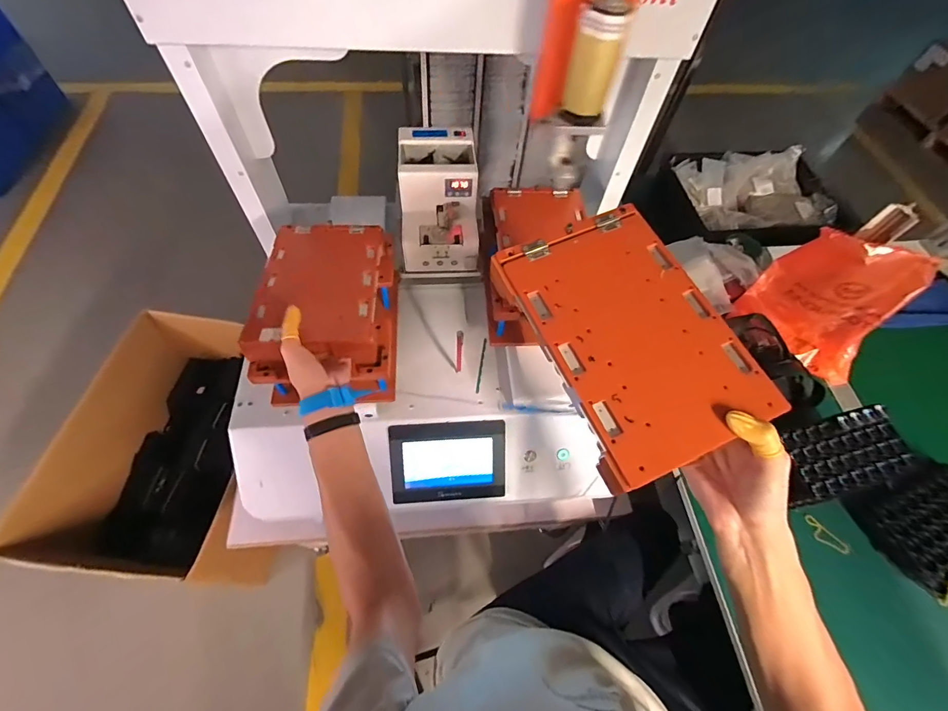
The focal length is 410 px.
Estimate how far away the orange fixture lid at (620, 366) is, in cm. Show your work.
Edge pixels: (573, 223), (706, 455)
Real size ~ 24.8 cm
Size in pixels = sqrt((706 - 573)**2 + (455 - 223)**2) = 267 px
Depth = focal length * real size / size in pixels = 410 * 24.8 / 267 = 38.1 cm
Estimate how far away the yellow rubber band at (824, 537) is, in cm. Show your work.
Edge pixels: (803, 516), (849, 554)
Real size ~ 8.8 cm
Size in pixels = sqrt((849 - 803)**2 + (554 - 516)**2) = 60 px
Depth = focal length * real size / size in pixels = 410 * 8.8 / 60 = 60.1 cm
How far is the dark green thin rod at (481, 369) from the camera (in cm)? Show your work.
Edge pixels: (485, 338), (476, 393)
Real size ~ 10.5 cm
Size in pixels = sqrt((485 - 476)**2 + (393 - 338)**2) = 56 px
Depth = focal length * real size / size in pixels = 410 * 10.5 / 56 = 76.9 cm
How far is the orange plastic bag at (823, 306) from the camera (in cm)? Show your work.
Edge pixels: (919, 252), (813, 375)
Real size ~ 27.9 cm
Size in pixels = sqrt((919 - 813)**2 + (375 - 252)**2) = 162 px
Depth = focal length * real size / size in pixels = 410 * 27.9 / 162 = 70.6 cm
